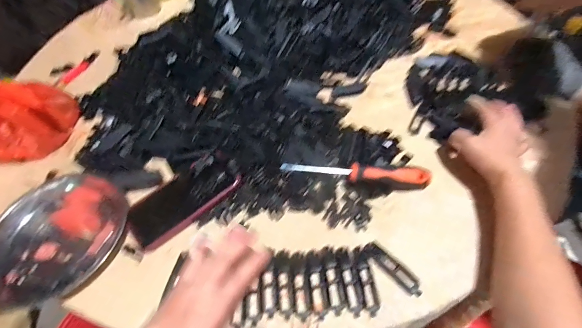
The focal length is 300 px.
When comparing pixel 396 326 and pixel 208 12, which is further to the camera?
pixel 208 12

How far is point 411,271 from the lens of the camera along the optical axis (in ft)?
1.164

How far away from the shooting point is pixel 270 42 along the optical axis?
57.7 cm

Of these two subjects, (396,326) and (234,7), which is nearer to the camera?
(396,326)

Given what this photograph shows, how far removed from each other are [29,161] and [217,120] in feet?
1.097

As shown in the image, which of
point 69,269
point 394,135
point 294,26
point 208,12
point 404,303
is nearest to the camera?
point 404,303

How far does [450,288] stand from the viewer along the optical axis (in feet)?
1.134

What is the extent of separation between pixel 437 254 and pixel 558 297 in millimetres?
120

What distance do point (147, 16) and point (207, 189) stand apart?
0.654m

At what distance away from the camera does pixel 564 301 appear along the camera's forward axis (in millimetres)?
259

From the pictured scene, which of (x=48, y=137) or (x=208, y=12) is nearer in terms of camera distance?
(x=48, y=137)

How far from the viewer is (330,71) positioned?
58.4cm

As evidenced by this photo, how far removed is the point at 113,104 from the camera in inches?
22.59

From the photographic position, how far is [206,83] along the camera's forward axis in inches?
23.35

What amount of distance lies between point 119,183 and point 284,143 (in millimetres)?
259

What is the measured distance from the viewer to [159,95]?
1.831 feet

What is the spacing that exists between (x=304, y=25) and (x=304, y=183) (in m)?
0.333

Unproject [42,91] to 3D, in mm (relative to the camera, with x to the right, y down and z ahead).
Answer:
(-431, -126, 517)

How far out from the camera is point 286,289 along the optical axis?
359 mm

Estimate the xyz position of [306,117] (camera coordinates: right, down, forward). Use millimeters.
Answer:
(26, -77, 494)

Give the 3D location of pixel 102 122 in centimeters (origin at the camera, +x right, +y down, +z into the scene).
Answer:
(-34.9, -7.6, 55.2)

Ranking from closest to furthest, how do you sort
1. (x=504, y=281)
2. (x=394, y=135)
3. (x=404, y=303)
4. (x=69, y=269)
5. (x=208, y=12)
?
1. (x=504, y=281)
2. (x=404, y=303)
3. (x=69, y=269)
4. (x=394, y=135)
5. (x=208, y=12)

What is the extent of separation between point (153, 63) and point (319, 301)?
1.852 feet
